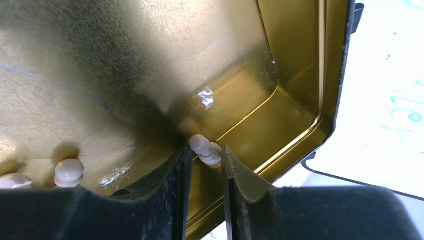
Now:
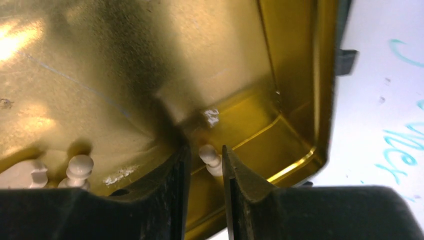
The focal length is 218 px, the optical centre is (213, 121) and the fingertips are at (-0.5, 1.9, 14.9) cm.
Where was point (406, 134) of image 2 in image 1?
[413, 90]
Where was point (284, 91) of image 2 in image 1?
[281, 59]
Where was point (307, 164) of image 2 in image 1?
[312, 134]
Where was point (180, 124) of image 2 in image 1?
[172, 111]
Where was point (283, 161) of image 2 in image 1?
[286, 135]
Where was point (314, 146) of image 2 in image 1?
[319, 115]
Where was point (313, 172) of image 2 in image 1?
[319, 143]
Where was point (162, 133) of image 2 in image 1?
[153, 123]
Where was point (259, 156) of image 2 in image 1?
[260, 132]
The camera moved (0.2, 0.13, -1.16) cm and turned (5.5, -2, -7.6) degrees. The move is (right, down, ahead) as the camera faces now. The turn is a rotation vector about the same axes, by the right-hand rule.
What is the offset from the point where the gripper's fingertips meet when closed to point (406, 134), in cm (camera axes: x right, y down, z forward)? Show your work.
Same point in image 1: (413, 90)
Lens distortion: small
Without the rotation = (413, 90) rotated by (-5.5, 2, 7.6) degrees = (428, 138)
Shift in x = 428 − 406 = 22 px
Pixels from centre = 428 − 213 = 215 px
Depth = (focal length × move right − pixels from centre × move ahead) ÷ shift = (218 × 0.2 − 215 × (-1.16)) ÷ 22 = (43.6 − (-249.4)) ÷ 22 = 293 ÷ 22 = 13.3 cm
Right of the camera ≈ 12.0 cm
Down from the camera ≈ 0.8 cm
Offset = (right, down, depth) − fingertips = (12.0, 0.8, 13.3) − (-0.5, 1.9, 14.9) = (12.5, -1.1, -1.6) cm
If I closed now, would that point be between the fingertips? no
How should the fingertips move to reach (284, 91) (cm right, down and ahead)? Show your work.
Same point in image 1: (281, 59)
Lens distortion: small
Without the rotation = (281, 59) rotated by (-5.5, 2, 7.6) degrees = (294, 90)
Shift in x = 294 − 284 = 10 px
Pixels from centre = 294 − 213 = 81 px
Depth = (focal length × move right − pixels from centre × move ahead) ÷ shift = (218 × 0.2 − 81 × (-1.16)) ÷ 10 = (43.6 − (-93.96)) ÷ 10 = 137.56 ÷ 10 = 13.8 cm
Right of the camera = (x − centre x) × depth ÷ focal length = (284 − 213) × 13.8 ÷ 218 = 4.5 cm
Down from the camera = (y − centre y) × depth ÷ focal length = (91 − 121) × 13.8 ÷ 218 = -1.9 cm
Offset = (right, down, depth) − fingertips = (4.5, -1.9, 13.8) − (-0.5, 1.9, 14.9) = (5.0, -3.8, -1.1) cm
If I closed now, would that point be between the fingertips? no
